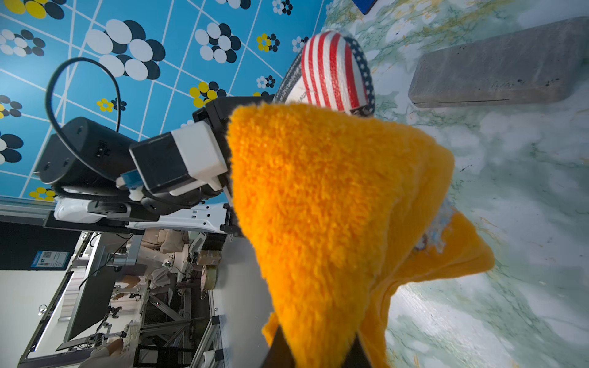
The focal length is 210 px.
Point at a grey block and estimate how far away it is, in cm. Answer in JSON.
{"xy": [522, 67], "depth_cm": 21.7}
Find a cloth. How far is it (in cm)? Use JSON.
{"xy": [342, 182], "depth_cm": 5.7}
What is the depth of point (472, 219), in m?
0.24
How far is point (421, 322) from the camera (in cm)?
26.1
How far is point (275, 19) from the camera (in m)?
0.63
